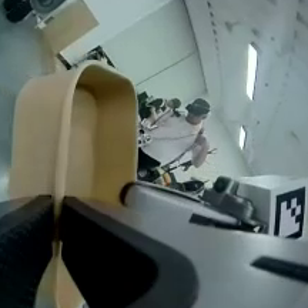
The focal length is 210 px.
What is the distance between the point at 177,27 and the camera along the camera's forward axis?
368.1 centimetres

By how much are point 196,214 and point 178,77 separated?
5.01m

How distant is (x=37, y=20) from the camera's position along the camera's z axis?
2.17 metres

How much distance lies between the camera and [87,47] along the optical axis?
10.433 feet

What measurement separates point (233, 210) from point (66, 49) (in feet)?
11.54

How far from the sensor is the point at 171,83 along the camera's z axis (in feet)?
16.15

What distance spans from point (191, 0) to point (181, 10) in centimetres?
26.0

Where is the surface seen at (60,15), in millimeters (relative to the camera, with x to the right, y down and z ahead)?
(-1147, -1908, 2368)

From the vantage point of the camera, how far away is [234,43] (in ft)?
11.39

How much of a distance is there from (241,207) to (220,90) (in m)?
5.72

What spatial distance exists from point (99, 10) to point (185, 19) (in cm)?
168.8

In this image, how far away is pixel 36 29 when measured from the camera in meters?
2.12

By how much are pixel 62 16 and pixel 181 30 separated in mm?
2281

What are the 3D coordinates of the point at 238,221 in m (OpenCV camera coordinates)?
(0.079, 0.062, 0.217)

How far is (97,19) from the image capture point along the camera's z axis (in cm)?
278.4

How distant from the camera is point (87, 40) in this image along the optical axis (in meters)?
3.05

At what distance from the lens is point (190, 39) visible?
404.7 cm

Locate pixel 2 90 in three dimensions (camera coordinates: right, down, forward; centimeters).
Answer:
(-93.6, -37.8, 108.7)
